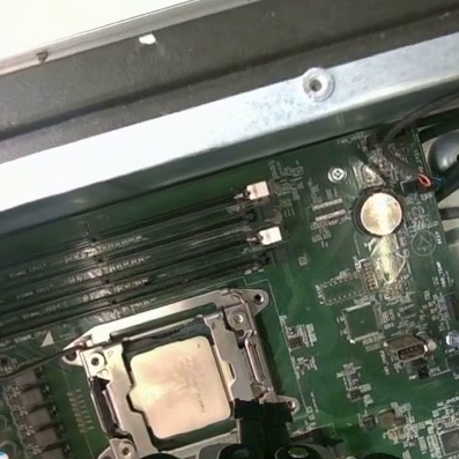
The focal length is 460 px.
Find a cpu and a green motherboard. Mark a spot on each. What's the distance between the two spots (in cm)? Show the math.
Cpu: at (175, 385), depth ≈ 21.7 cm
Green motherboard: at (350, 310), depth ≈ 22.6 cm
Difference across the image ≈ 9.2 cm
Depth difference = 22.6 − 21.7 = 0.9 cm
Straight-line distance = √(difference across the image² + depth difference²) = √(9.2² + 0.9²) = 9.2 cm
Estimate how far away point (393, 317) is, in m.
0.227
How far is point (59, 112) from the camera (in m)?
0.067
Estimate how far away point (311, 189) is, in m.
0.221
